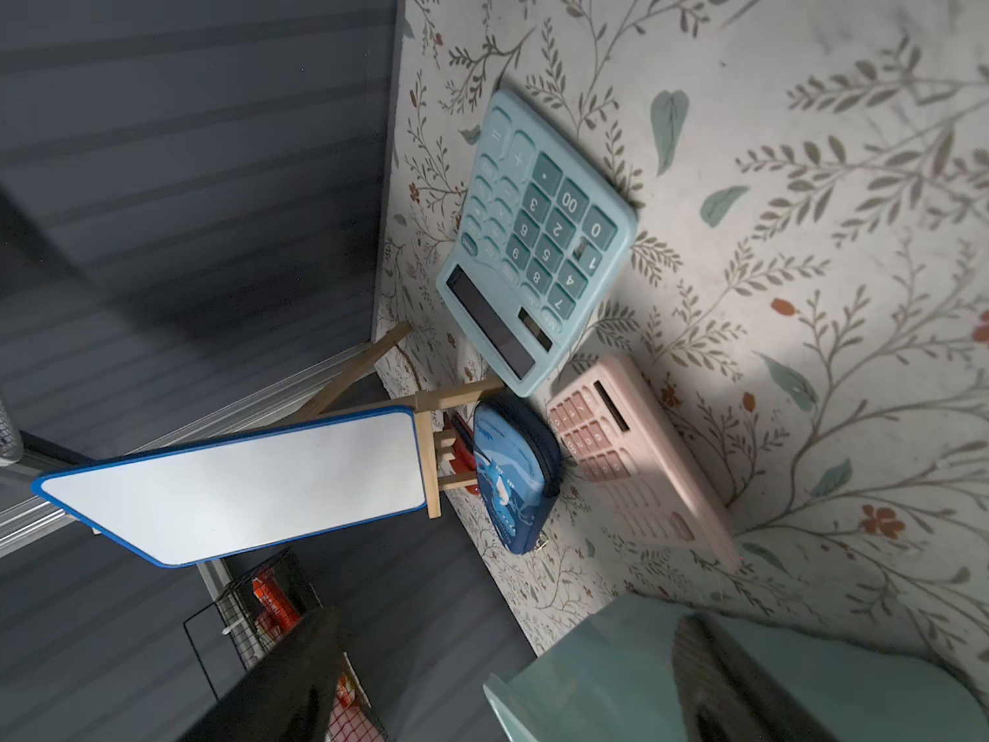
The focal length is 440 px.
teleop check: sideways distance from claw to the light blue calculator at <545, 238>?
right: 1.8cm
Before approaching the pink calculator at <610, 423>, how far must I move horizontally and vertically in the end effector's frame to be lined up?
right: 6.1cm; down: 5.7cm
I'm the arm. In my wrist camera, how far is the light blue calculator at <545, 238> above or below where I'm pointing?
up: 4.4cm
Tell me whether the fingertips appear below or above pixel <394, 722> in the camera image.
above
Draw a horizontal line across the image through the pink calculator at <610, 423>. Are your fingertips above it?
no
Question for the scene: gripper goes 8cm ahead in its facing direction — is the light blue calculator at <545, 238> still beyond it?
yes
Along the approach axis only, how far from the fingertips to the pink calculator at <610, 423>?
17.6cm
